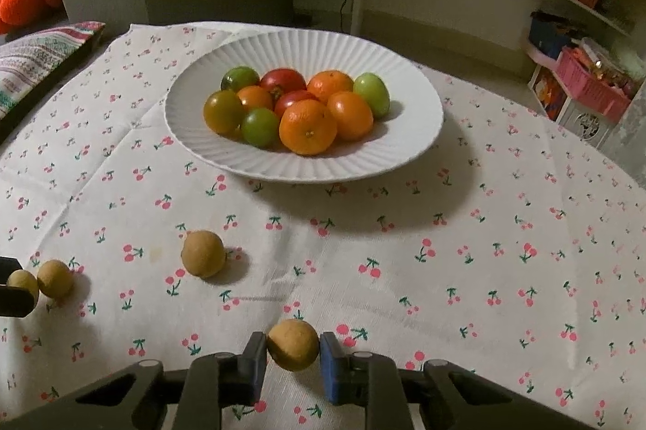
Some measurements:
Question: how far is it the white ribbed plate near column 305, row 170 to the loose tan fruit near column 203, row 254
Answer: Around 7.6 cm.

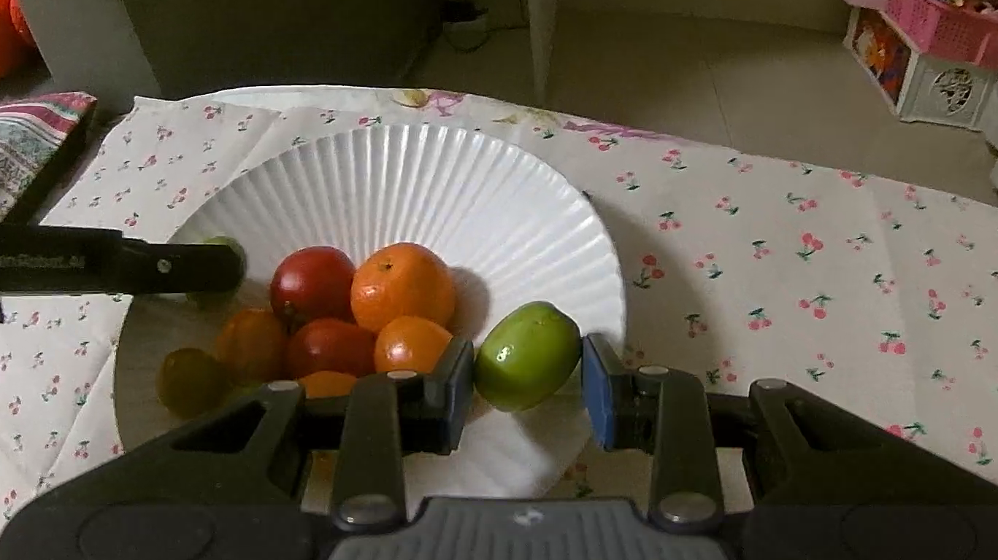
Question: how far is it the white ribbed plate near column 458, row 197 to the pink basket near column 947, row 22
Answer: Around 92.9 cm.

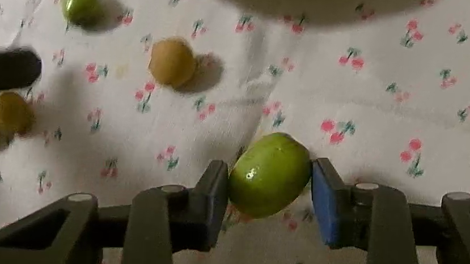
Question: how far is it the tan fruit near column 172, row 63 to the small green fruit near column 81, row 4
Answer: Around 8.7 cm.

